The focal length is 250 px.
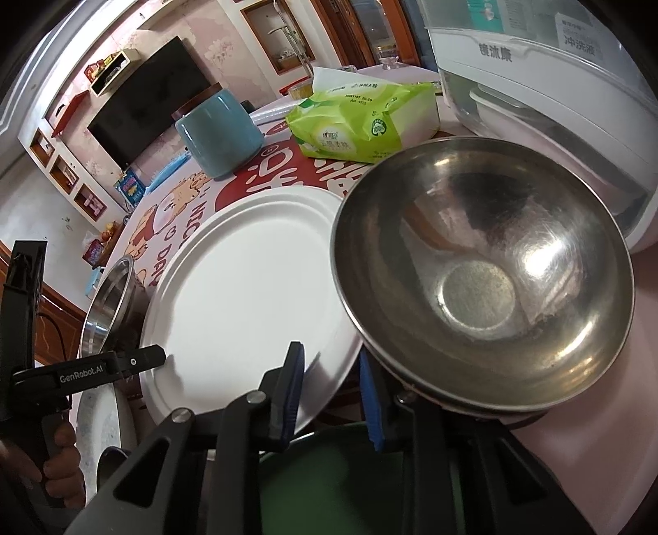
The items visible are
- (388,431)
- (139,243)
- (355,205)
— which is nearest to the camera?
(388,431)

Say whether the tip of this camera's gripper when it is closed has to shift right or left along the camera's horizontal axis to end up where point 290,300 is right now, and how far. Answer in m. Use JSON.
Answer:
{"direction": "left", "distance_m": 0.027}

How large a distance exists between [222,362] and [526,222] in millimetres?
198

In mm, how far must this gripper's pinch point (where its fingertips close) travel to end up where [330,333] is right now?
10

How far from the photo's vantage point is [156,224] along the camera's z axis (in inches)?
15.14

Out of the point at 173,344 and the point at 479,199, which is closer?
the point at 479,199

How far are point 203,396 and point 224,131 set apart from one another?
331 mm

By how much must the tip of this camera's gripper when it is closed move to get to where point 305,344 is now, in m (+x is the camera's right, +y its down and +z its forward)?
(-0.016, -0.001, 0.015)

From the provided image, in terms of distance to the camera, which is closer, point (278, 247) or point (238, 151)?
point (278, 247)

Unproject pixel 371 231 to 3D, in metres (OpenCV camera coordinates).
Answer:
(0.016, -0.020, 0.096)

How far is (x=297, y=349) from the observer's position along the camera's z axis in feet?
0.365

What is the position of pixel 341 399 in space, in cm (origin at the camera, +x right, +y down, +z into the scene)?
(0.6, 6.1, 12.3)

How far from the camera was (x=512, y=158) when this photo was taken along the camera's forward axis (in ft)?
0.271

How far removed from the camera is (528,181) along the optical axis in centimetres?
8.0

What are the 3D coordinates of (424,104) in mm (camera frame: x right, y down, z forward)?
(86, -164, 176)

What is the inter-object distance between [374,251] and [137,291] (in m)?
0.256

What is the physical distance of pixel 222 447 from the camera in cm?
5.3

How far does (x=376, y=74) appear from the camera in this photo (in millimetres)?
429

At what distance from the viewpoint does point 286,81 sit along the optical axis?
131.3 cm

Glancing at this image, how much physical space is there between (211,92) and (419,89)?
275mm

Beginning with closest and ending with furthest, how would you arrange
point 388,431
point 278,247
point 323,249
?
point 388,431, point 323,249, point 278,247

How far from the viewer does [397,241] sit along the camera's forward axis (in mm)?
97

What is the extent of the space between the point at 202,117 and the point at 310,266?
283 mm

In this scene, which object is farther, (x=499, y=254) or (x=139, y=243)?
(x=139, y=243)

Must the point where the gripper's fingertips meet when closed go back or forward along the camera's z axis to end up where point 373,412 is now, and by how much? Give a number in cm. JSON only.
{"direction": "back", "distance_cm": 5.5}

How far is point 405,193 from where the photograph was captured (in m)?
0.104

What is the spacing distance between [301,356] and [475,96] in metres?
0.235
